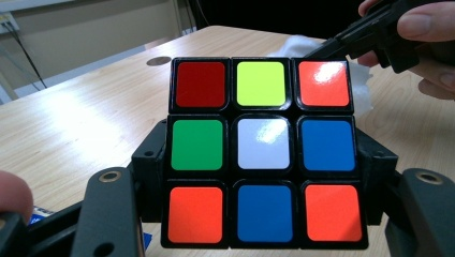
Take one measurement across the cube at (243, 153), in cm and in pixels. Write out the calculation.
Actual size ≈ 6.3 cm
Edge pixels: (163, 153), (356, 153)
Size in pixels = 356 - 163 = 193 px
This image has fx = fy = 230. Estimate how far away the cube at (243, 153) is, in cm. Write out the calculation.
Distance = focal length * actual size / size in pixels = 230 * 6.3 / 193 = 7.5 cm
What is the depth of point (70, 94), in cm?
37.3
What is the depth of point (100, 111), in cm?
32.1
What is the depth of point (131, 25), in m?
1.59
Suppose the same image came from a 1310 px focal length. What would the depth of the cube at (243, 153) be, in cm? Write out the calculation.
Distance = focal length * actual size / size in pixels = 1310 * 6.3 / 193 = 42.8 cm
